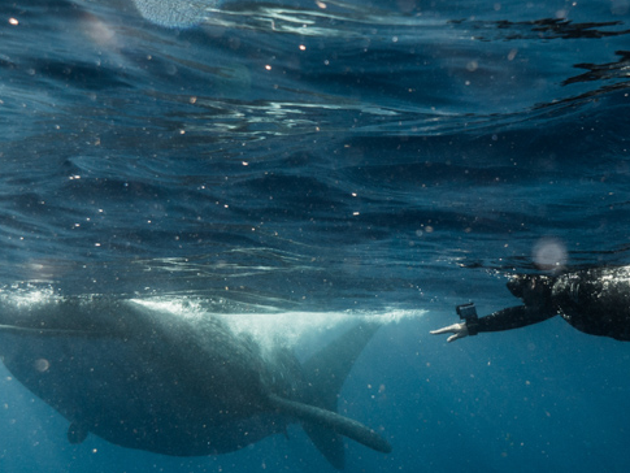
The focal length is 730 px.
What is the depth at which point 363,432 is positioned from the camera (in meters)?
14.8

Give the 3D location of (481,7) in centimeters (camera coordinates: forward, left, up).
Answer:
(575, -133, 179)

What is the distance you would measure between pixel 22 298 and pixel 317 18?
13.0 meters

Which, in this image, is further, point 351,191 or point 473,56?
point 351,191

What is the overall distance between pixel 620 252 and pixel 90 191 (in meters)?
9.21

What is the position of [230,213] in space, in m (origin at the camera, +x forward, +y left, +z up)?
(12.58, 1.27, 0.33)

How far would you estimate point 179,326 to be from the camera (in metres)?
16.4

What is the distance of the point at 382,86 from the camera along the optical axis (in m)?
7.32

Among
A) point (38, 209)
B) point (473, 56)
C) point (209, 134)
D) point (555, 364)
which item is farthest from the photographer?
point (555, 364)

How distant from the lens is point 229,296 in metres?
22.1

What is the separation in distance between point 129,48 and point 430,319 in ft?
95.1

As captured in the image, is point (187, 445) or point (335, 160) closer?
point (335, 160)

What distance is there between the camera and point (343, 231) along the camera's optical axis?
13.4 metres

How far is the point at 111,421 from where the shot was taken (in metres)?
17.4

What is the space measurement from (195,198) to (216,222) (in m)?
1.52

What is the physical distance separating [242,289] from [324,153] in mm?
11668

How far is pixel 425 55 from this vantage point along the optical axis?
259 inches

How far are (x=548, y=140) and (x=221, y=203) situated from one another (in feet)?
18.3

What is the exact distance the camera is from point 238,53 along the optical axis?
704 cm

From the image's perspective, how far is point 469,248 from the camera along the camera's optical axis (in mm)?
14140

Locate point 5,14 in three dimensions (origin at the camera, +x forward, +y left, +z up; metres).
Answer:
(6.87, 2.46, 1.80)

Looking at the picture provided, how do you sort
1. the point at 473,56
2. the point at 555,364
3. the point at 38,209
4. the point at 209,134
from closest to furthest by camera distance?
1. the point at 473,56
2. the point at 209,134
3. the point at 38,209
4. the point at 555,364

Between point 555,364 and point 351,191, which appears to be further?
point 555,364
